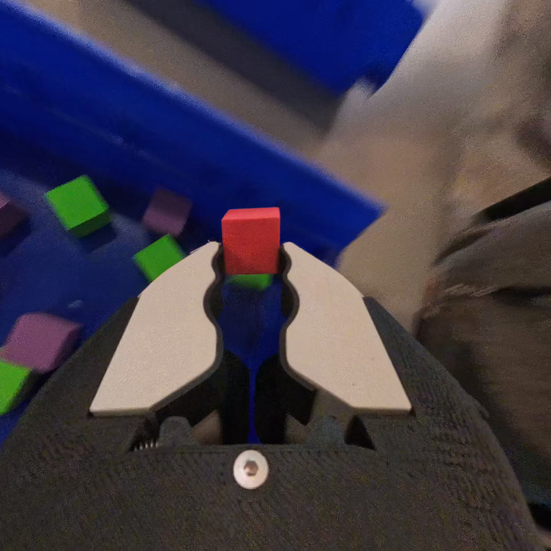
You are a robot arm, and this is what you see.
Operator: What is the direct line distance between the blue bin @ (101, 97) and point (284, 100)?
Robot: approx. 17.1 cm
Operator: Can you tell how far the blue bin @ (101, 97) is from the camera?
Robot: approx. 13.0 cm
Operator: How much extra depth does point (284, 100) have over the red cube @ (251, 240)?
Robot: approx. 13.2 cm
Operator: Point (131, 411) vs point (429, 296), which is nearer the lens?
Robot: point (131, 411)
